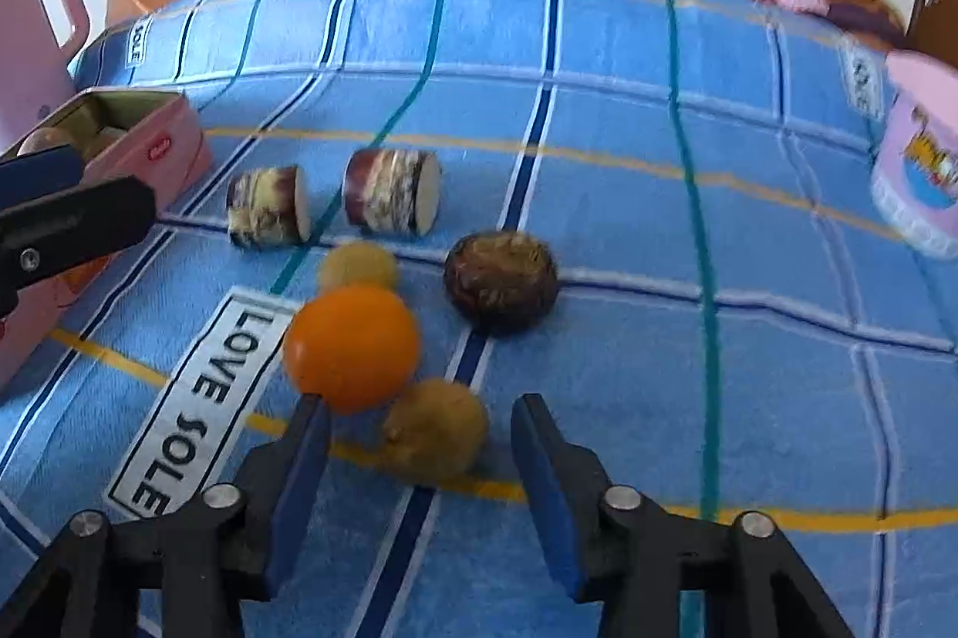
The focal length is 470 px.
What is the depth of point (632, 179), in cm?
19.6
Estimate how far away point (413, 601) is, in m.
0.10
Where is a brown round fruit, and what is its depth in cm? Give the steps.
Pixel: (499, 278)
Edge pixels: (446, 289), (557, 275)
Apparent size = √((557 - 446)² + (289 - 275)²) = 112 px
Actual size ≈ 3.5 cm
Depth = focal length · actual size / apparent size = 470 · 3.5 / 112 = 14.7 cm
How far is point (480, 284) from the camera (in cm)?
14.2
